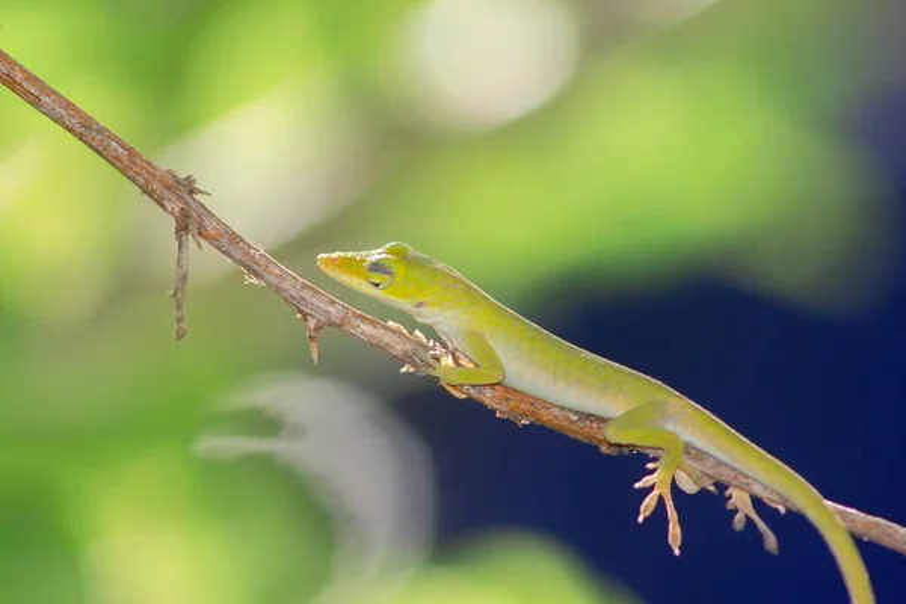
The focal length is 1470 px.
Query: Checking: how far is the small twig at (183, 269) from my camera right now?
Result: 180 millimetres.
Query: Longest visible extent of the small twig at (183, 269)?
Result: 16 millimetres.
